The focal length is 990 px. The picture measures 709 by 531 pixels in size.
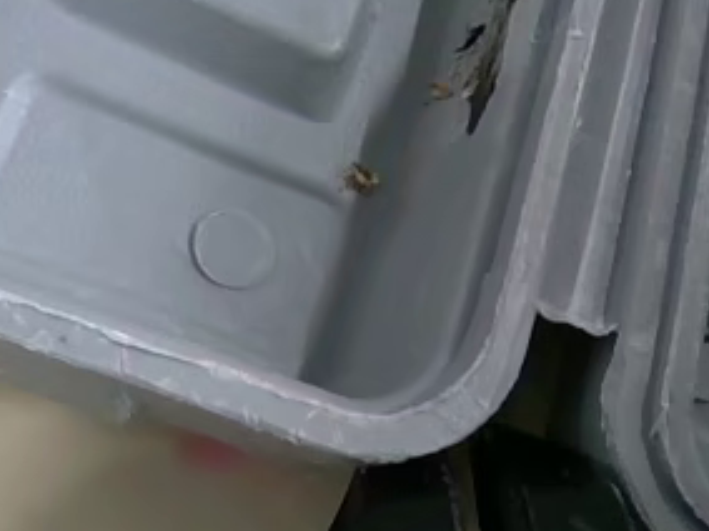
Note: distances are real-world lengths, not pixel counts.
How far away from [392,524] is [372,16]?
2.76 inches

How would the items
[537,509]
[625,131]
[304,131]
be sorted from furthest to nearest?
[304,131], [625,131], [537,509]

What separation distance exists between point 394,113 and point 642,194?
0.126ft

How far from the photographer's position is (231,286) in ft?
0.349

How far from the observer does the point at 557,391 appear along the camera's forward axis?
0.284 ft

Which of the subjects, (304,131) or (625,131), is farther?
(304,131)

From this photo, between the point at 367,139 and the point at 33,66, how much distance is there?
0.037m

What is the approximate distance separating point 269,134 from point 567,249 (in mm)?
43

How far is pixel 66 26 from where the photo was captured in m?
0.111

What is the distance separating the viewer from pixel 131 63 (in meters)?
0.112

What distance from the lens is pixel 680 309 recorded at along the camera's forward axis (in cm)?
8.3

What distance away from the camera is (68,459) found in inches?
3.89

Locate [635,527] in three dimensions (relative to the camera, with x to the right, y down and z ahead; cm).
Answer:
(2.0, 1.9, 6.9)

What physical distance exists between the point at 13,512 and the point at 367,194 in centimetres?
5.1

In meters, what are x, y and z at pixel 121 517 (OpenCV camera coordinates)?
(-0.024, 0.026, 0.099)

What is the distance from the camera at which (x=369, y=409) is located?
7.4cm

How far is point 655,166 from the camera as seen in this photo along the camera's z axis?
0.289 feet

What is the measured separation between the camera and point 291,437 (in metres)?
0.074

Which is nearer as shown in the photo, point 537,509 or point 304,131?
point 537,509

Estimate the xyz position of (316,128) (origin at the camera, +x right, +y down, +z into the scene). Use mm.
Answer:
(-4, -15, 116)

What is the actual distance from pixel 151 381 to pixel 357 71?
5.7 centimetres

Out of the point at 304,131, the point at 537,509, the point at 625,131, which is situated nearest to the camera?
the point at 537,509
